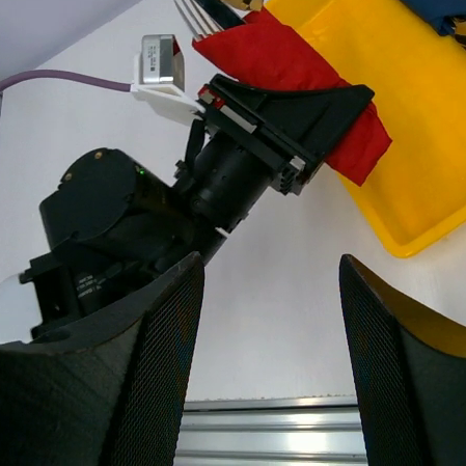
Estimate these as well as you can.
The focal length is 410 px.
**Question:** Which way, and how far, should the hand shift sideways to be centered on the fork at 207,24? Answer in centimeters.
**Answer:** left by 5.5 centimeters

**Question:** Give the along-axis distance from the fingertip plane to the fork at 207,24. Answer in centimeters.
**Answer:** 24.6 centimeters

